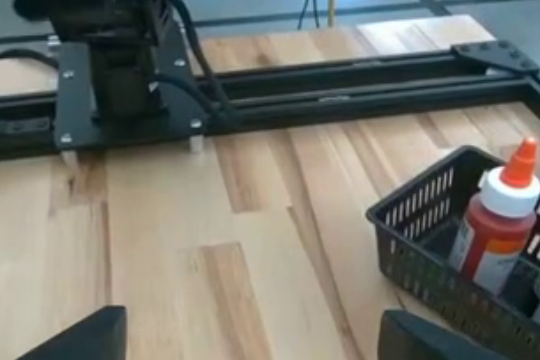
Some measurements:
(1) Before I go further, how long is the small red bottle? Roughly is fine.
Solution: ~3 inches
(2) Could you tell me whether the small red bottle would fit into a gap 0.8 inches wide? (yes/no)
Solution: no
(3) How far would I have to move to get from the black basket near (416,217) to the small red bottle near (500,219) in a straight line? Roughly is fine.
Solution: ~3 inches
